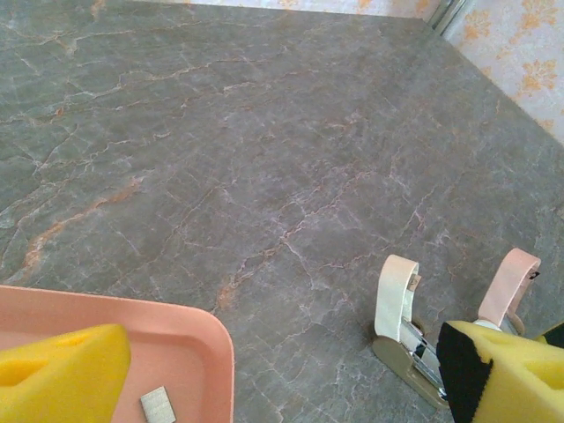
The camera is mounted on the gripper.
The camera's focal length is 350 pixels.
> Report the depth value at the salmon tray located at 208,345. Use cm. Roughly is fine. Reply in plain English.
18 centimetres from the camera.
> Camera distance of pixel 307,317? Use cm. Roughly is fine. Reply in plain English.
23 centimetres from the camera.
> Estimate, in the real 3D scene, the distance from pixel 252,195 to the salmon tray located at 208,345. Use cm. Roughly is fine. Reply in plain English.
I'd say 12 centimetres.
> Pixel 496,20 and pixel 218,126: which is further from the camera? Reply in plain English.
Pixel 496,20 sits farther back.
